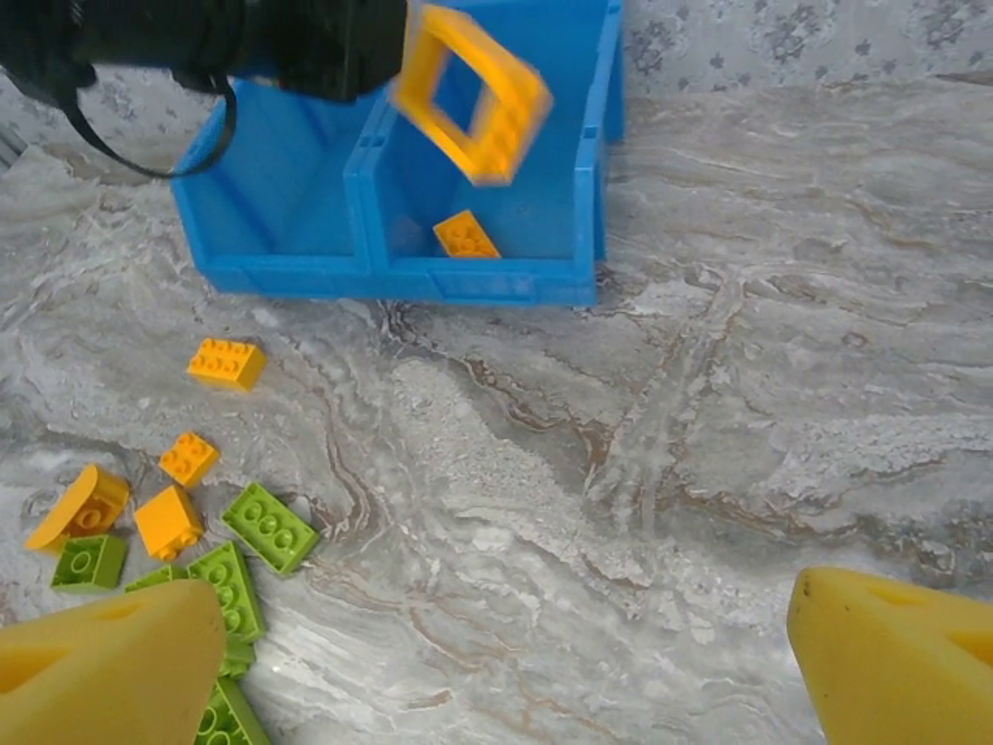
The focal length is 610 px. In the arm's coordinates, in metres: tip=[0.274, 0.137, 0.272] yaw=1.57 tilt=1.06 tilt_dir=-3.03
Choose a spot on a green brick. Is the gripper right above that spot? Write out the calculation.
Green brick: at (259, 519)
Spot straight below the gripper: (614, 727)
Offset right in the image ≈ -0.211 m
Offset up in the image ≈ 0.123 m
Image right, in the arm's axes = (cos(yaw), sin(yaw)) = (cos(1.57), sin(1.57)) = (0.001, 1.000)
Image up, in the arm's axes = (-sin(yaw), cos(yaw)) = (-1.000, 0.001)
Move = offset right × image right + offset up × image up = -0.211 × (0.001, 1.000) + 0.123 × (-1.000, 0.001) = (-0.123, -0.211) m
Target = tip + move = (0.274, 0.137) + (-0.123, -0.211) = (0.151, -0.074) m
Length of the move = √((-0.123)² + (-0.211)²) = 0.244 m
Lined up (within 0.02 m)? 0.244 ≥ 0.02, so no
